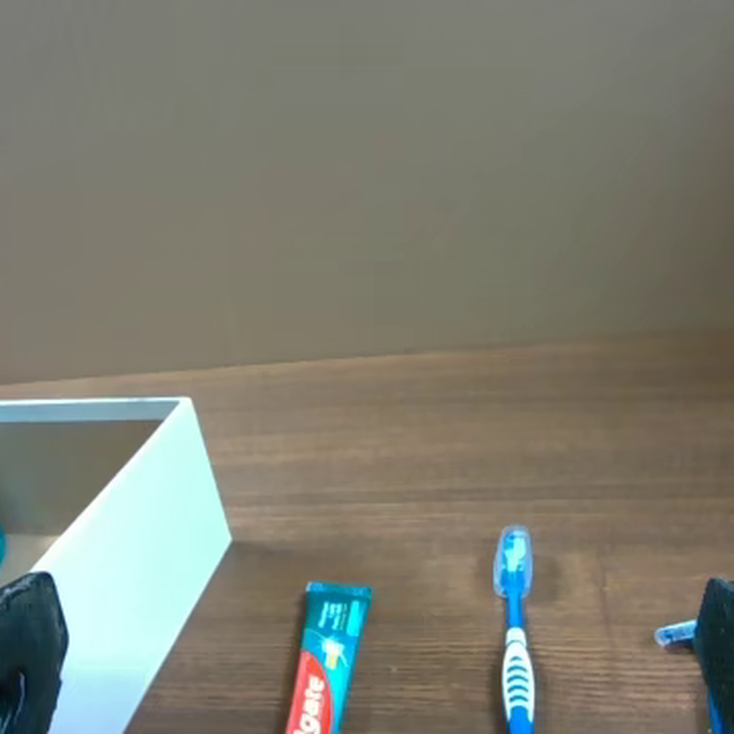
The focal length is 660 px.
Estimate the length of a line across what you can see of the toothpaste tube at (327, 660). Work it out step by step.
Real span ≈ 2.4 cm
Endpoints: (301, 656), (353, 664)
Apparent span = √((353 − 301)² + (664 − 656)²) = 53 px
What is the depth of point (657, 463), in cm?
42.8
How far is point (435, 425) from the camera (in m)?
0.504
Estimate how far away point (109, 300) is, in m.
0.630
